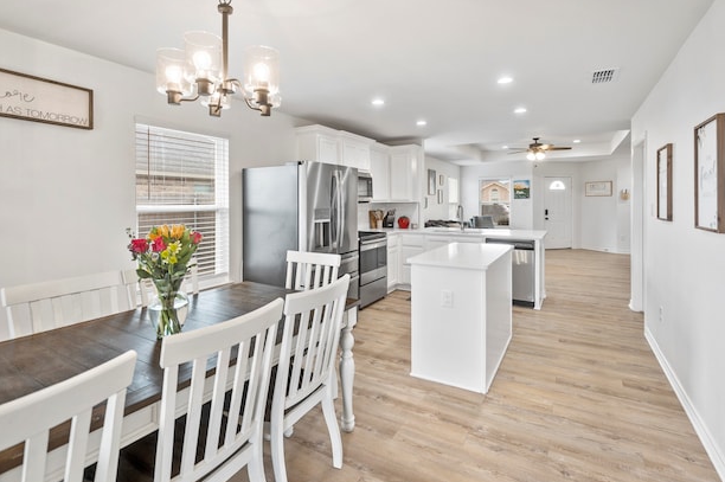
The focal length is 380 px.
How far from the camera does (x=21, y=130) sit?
7.93 feet

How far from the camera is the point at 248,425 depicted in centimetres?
142

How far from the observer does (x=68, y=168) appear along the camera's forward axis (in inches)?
104

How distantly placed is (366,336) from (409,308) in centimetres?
117

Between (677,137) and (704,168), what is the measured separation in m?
0.81

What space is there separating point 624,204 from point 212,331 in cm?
1107

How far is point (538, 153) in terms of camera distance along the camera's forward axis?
21.8ft

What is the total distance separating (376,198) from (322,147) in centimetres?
170

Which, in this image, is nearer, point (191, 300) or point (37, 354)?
point (37, 354)

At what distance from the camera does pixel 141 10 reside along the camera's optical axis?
2163mm

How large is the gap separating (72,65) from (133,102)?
17.2 inches

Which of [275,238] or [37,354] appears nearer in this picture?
[37,354]

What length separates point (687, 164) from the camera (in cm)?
257

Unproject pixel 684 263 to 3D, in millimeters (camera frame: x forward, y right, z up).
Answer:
(2639, 2179, -152)

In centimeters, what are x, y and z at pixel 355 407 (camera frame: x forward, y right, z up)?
(255, -5, -111)

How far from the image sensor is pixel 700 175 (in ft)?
7.38

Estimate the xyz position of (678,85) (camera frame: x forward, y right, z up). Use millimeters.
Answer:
(2835, 2300, 1132)

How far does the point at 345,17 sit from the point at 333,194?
6.91ft

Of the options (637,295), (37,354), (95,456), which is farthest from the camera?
(637,295)

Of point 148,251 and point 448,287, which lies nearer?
point 148,251

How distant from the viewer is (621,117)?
504 cm

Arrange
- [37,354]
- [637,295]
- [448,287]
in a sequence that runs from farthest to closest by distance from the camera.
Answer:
[637,295] → [448,287] → [37,354]

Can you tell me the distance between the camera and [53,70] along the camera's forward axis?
2.55 metres
